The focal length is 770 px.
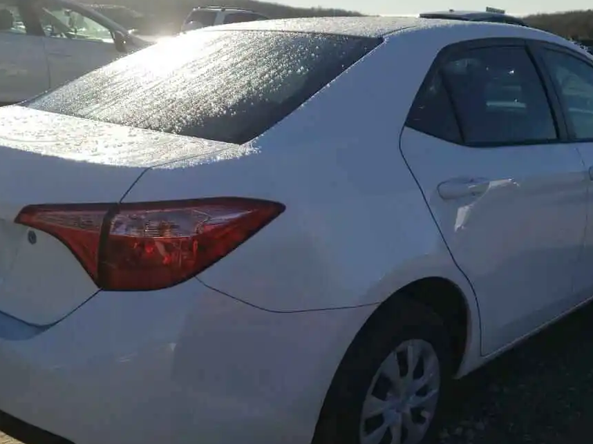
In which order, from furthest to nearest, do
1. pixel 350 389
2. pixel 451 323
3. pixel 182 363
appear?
pixel 451 323
pixel 350 389
pixel 182 363

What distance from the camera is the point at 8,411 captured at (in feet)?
7.19

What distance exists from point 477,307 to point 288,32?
1.32 meters

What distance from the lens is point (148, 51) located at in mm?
3366

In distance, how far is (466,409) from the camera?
11.1 feet

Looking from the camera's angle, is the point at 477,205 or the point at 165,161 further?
the point at 477,205

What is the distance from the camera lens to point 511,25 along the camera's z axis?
3.62 meters

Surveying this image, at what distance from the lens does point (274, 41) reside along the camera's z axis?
304 cm

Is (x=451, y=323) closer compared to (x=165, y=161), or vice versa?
(x=165, y=161)

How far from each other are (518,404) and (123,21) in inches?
923

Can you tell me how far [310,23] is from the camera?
326 cm

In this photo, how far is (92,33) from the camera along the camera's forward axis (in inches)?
358

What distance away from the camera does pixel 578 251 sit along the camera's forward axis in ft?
11.6

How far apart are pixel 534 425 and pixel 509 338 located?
1.37 ft

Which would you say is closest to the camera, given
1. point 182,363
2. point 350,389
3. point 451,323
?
point 182,363

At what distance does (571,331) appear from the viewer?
4.30 meters

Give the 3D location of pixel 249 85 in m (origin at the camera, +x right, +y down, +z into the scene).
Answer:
(-0.16, -0.47, 2.68)

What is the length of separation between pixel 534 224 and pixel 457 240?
596mm

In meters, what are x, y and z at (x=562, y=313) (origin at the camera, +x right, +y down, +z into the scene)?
(1.28, 0.44, 3.61)

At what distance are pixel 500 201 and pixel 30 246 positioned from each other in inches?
66.6

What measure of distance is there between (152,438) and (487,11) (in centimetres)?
1664

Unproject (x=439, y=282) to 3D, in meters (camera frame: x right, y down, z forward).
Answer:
(0.51, 0.21, 2.69)

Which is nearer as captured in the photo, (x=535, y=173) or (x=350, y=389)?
(x=350, y=389)
